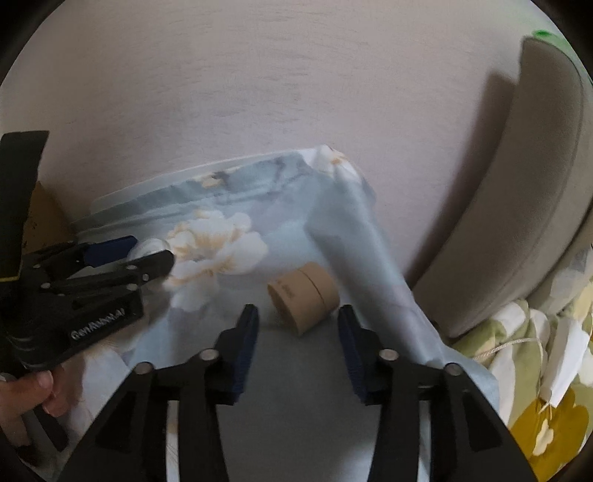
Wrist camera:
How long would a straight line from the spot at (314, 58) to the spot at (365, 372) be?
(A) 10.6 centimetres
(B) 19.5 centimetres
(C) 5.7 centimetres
(B)
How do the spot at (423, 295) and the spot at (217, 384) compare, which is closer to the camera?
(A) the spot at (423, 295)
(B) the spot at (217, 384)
(B)
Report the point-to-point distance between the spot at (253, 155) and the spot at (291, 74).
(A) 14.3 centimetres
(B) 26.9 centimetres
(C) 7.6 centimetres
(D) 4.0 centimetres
(C)
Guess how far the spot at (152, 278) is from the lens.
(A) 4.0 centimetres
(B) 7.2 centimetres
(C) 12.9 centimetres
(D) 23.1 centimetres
(C)
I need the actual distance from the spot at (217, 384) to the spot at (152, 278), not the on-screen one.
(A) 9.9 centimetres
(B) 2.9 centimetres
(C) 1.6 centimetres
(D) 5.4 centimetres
(A)
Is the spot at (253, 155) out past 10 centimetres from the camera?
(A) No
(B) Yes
(B)
